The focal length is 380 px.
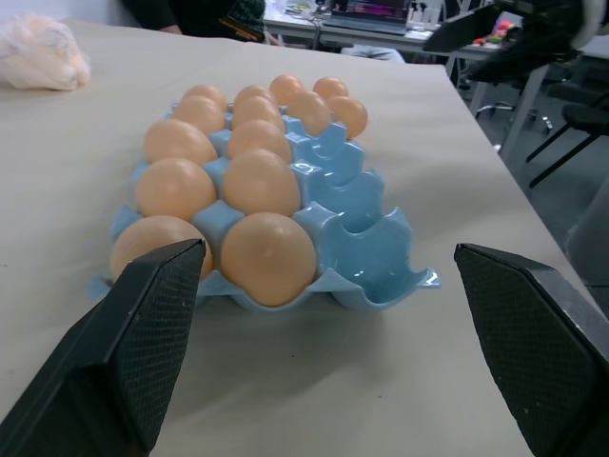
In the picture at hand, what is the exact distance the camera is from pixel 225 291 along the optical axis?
0.145m

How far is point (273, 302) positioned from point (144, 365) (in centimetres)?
8.8

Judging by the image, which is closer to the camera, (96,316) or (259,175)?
(96,316)

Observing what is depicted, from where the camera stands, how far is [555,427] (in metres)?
0.064

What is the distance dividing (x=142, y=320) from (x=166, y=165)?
12.7cm

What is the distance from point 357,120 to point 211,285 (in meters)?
0.222

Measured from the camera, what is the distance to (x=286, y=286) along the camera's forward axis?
0.493 feet

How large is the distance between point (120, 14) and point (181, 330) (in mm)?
1063

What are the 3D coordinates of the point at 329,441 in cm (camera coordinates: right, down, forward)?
(0.9, 7.4, 12.9)

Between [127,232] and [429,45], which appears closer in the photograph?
[127,232]

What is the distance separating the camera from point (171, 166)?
178 millimetres

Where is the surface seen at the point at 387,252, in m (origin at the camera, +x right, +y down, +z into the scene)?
(0.041, 0.011, 0.182)

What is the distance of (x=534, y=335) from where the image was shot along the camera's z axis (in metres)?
0.069

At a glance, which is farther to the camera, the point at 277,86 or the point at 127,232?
the point at 277,86

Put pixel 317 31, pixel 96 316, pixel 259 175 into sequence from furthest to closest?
pixel 317 31 > pixel 259 175 > pixel 96 316

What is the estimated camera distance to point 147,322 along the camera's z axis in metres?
0.067

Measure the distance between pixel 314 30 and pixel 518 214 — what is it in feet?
4.662

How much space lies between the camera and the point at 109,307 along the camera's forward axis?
0.213 ft

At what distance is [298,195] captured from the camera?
0.195 metres

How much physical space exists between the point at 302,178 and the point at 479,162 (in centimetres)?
23.0

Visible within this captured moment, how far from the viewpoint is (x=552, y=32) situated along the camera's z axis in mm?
271

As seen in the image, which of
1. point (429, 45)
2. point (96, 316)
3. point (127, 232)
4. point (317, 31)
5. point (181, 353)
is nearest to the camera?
point (96, 316)

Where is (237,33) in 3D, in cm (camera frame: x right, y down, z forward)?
(-19.3, -58.0, 109.5)
